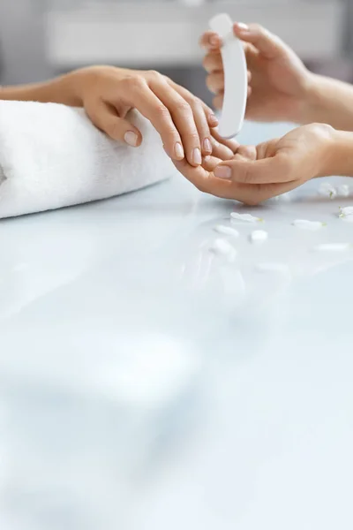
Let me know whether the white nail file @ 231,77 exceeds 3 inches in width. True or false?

false

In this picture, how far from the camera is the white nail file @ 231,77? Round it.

128 centimetres

